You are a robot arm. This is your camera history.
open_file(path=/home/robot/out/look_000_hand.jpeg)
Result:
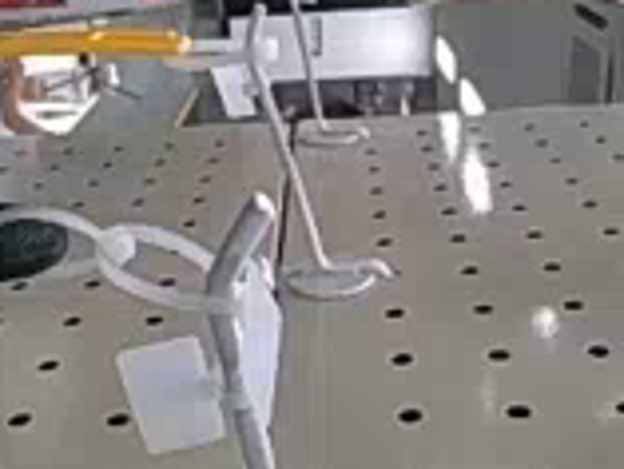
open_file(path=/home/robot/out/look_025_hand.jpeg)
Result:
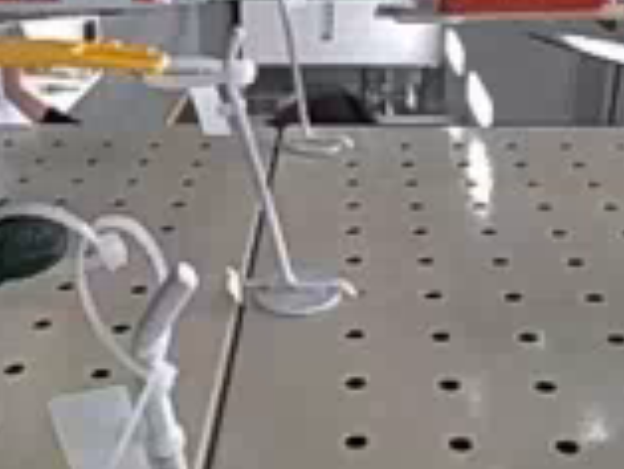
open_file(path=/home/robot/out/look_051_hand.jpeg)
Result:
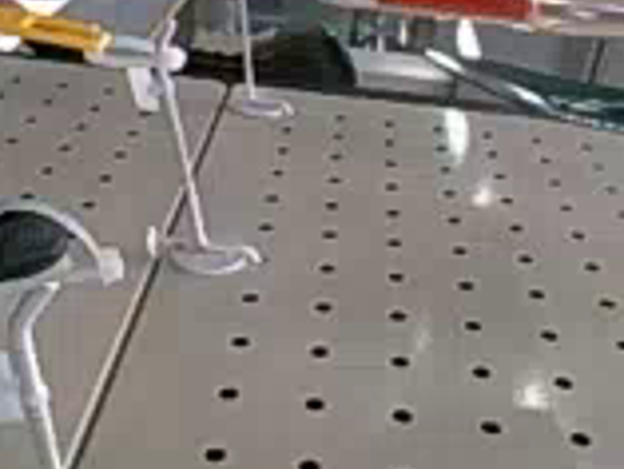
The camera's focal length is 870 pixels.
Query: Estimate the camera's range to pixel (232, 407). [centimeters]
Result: Approximately 28.4 cm.
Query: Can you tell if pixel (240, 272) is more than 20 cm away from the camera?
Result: Yes
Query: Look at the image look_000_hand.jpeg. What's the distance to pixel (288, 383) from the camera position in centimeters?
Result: The camera is 25.8 cm from pixel (288, 383).
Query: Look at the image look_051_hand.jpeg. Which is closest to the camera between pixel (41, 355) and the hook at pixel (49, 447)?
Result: That would be the hook at pixel (49, 447).
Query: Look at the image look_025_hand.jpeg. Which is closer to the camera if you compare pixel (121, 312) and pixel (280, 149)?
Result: It looks like pixel (121, 312) is nearer.
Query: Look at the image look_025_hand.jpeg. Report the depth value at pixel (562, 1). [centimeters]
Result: Somewhere near 41.0 cm.
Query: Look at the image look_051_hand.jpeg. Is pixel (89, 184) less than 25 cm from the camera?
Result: No
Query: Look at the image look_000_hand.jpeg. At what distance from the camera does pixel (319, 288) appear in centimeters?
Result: Roughly 30.9 cm from the viewpoint.
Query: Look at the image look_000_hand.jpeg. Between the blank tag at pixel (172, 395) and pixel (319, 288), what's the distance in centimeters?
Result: That's roughly 18.0 cm.
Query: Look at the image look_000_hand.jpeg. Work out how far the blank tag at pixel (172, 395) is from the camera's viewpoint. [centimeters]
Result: Depth: 13.1 cm.
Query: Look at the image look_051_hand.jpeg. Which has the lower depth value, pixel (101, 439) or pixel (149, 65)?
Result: Pixel (101, 439) sits closer.
